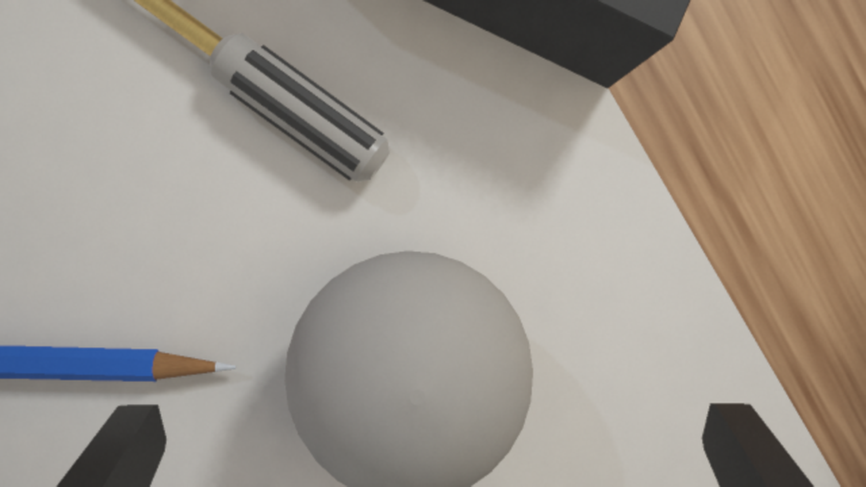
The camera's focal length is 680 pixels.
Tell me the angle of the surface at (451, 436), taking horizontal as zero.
23 degrees
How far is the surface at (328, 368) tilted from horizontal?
37 degrees
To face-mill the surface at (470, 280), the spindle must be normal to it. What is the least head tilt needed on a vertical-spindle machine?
65 degrees
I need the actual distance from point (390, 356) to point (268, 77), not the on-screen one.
0.097 m
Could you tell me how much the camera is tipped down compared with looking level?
85 degrees
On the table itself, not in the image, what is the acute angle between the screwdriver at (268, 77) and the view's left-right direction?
36 degrees
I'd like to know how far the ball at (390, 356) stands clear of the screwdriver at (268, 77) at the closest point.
0.028 m
